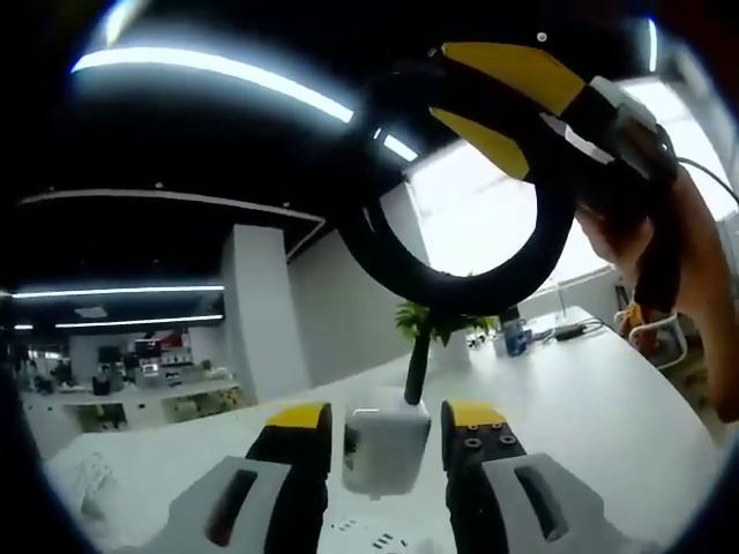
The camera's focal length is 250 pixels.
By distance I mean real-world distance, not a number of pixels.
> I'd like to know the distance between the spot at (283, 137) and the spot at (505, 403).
2.62 m
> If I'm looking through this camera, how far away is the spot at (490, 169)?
2.08 m
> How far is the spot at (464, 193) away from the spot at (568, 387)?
2.34 m
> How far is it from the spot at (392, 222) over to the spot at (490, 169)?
1.26 m
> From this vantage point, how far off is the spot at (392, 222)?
2.73 m
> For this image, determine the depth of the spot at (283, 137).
1.94 m
